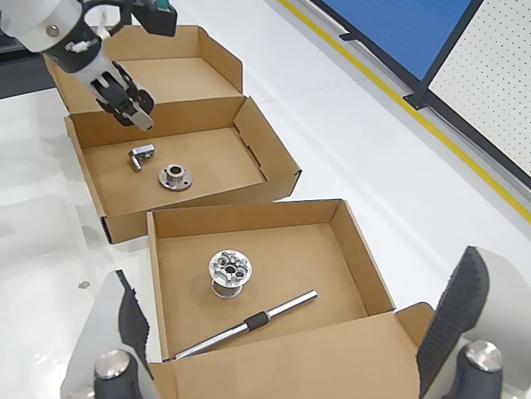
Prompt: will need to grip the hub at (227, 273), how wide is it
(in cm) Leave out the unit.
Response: 5.4

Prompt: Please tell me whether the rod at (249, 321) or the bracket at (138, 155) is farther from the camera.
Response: bracket

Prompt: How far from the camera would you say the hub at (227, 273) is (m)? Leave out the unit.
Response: 0.453

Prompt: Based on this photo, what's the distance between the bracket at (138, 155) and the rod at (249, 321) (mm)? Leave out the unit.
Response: 330

